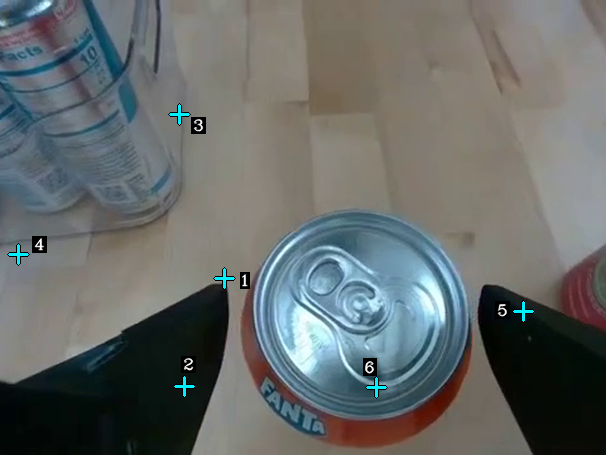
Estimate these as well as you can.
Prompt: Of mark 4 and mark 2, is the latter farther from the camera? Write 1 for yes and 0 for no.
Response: 0

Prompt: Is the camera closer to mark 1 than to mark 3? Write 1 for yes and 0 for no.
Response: 1

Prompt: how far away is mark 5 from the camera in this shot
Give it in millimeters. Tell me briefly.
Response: 83 mm from the camera.

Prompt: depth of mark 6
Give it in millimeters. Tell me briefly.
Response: Around 95 mm.

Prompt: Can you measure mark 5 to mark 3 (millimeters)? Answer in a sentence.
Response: It's about 263 mm.

